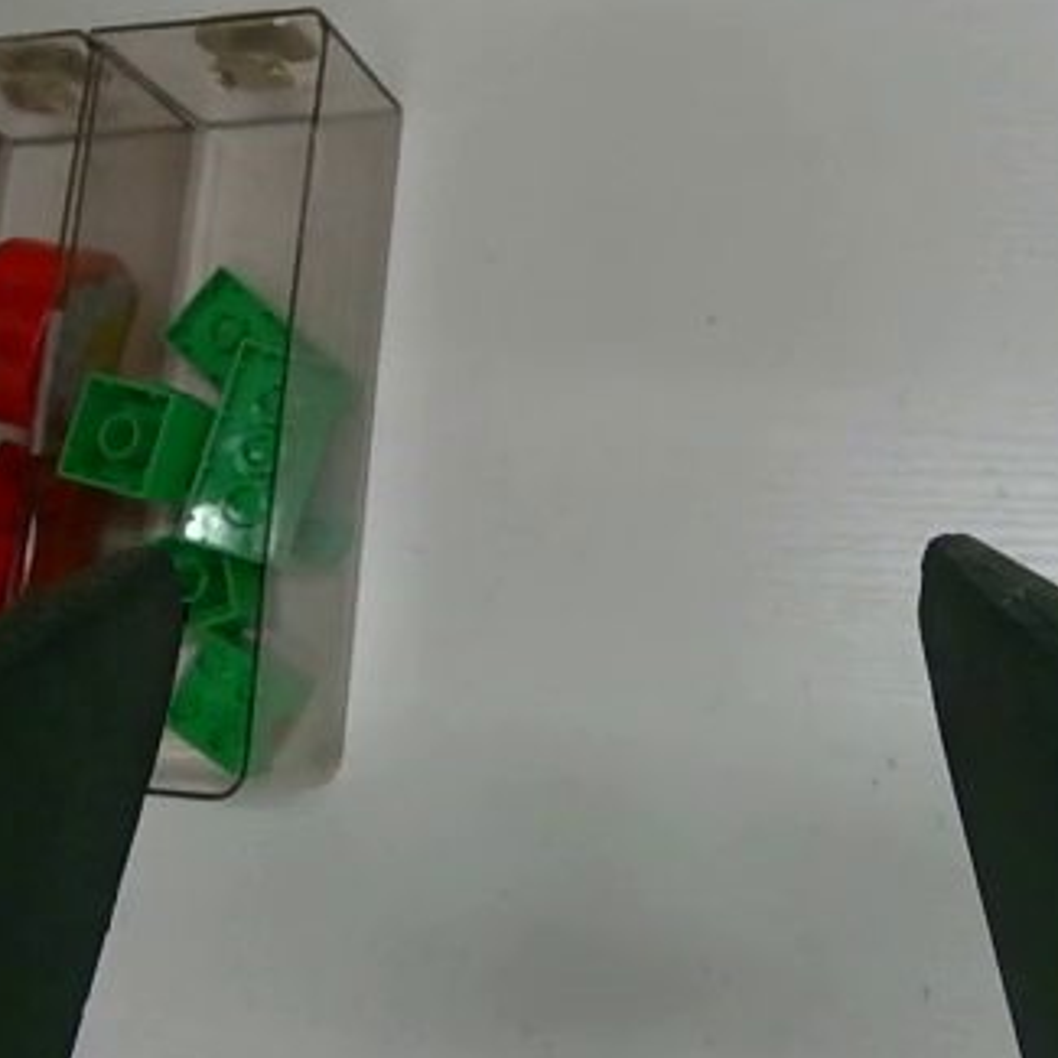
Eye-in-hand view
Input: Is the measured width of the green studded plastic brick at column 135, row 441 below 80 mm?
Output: yes
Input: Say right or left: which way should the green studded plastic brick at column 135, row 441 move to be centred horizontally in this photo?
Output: right
